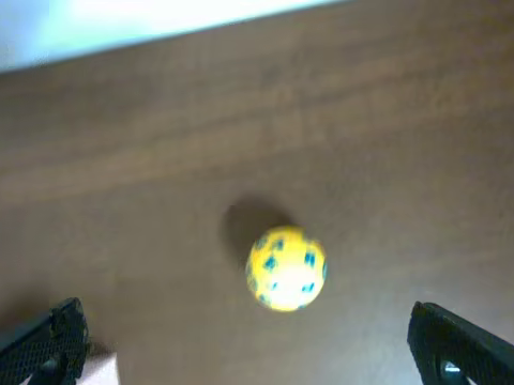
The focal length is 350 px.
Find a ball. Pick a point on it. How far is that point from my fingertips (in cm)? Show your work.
Where the fingertips would meet: at (251, 318), depth ≈ 9.5 cm
Ball: at (287, 260), depth ≈ 26.7 cm
Forward = object depth − fingertip depth = 26.7 − 9.5 = 17.2 cm
Right of the fingertips ≈ 2.8 cm
Down from the fingertips ≈ 1.8 cm
Distance = √(forward² + right² + down²) = √(17.2² + 2.8² + 1.8²) = 17.5 cm
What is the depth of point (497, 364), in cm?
6.4
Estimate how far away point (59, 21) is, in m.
0.316
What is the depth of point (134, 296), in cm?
33.3
